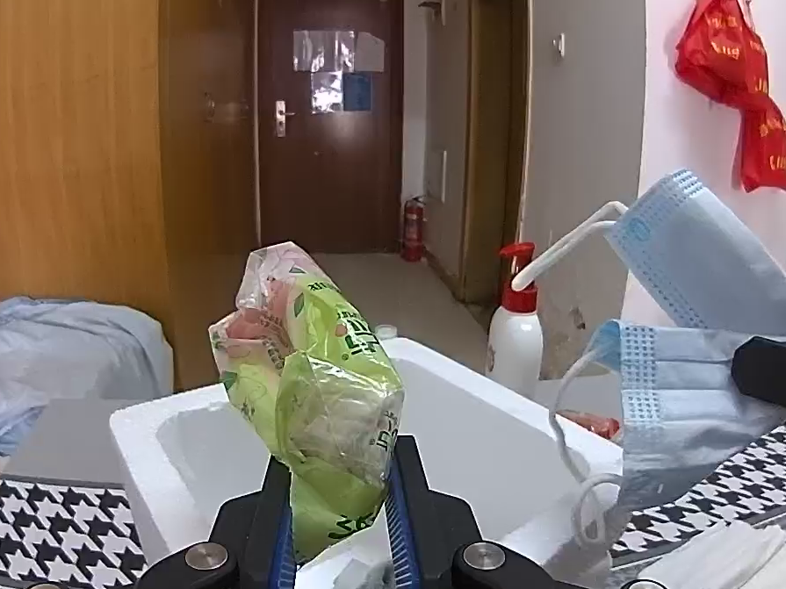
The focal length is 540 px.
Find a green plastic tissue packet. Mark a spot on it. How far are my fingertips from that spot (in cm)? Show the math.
Where the fingertips would meet: at (341, 453), depth ≈ 13.1 cm
Green plastic tissue packet: at (301, 361), depth ≈ 11.0 cm
Forward = object depth − fingertip depth = 11.0 − 13.1 = -2.1 cm
Right of the fingertips ≈ -0.8 cm
Down from the fingertips ≈ -2.5 cm
Straight-line distance = √(forward² + right² + down²) = √((-2.1)² + (-0.8)² + (-2.5)²) = 3.4 cm
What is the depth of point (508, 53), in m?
2.476
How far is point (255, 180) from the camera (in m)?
3.797
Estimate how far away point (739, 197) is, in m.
1.303
